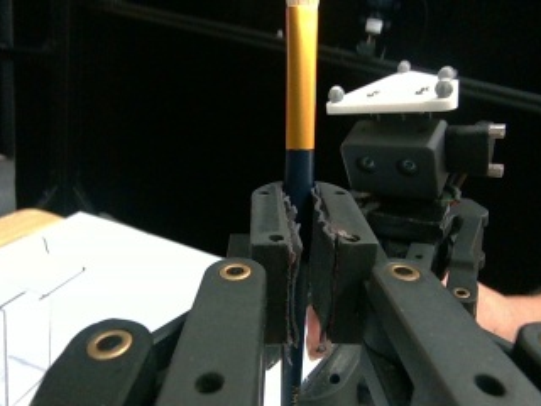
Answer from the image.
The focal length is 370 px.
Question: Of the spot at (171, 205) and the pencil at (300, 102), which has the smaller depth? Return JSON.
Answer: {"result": "pencil at (300, 102)"}

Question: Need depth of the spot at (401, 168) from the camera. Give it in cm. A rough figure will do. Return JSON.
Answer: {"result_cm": 17}

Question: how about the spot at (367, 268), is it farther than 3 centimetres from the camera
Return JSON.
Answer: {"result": true}

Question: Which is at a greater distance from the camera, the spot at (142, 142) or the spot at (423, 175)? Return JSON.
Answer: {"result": "spot at (142, 142)"}

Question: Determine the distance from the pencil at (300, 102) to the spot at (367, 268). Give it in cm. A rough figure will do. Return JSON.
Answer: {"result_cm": 4}

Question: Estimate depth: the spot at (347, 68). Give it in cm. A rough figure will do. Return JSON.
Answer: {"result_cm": 103}

